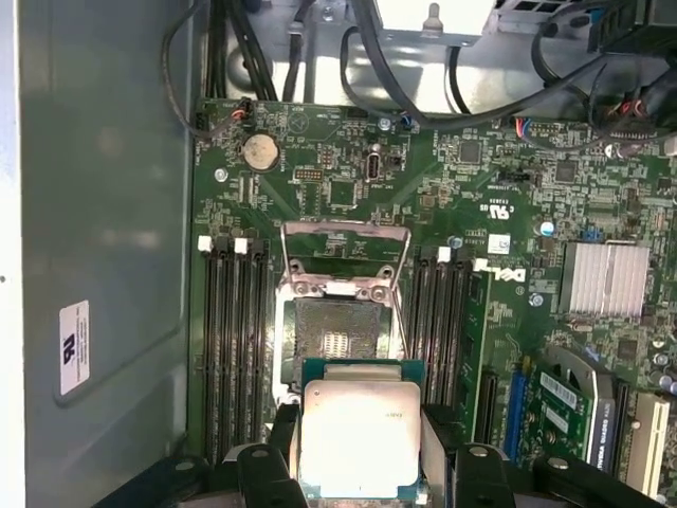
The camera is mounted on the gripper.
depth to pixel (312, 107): 9.8 in.
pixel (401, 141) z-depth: 9.9 in.
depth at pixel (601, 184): 10.0 in.
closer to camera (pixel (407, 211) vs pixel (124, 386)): Pixel (124, 386).
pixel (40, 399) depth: 5.1 in.
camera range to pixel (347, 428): 5.9 in.
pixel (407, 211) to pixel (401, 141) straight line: 1.6 in.
